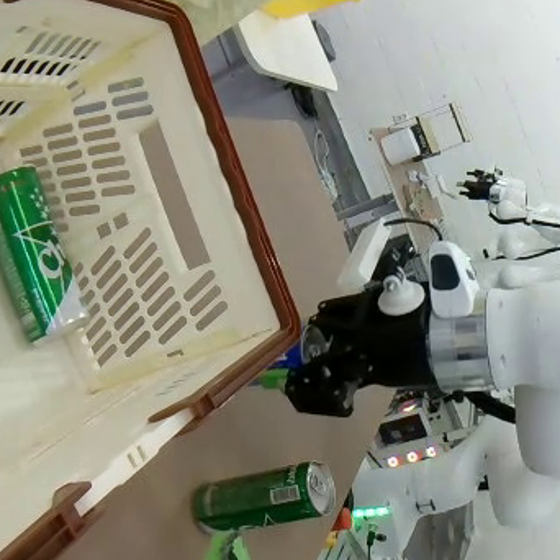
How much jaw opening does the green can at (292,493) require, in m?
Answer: 0.05 m
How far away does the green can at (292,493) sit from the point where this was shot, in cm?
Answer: 51 cm
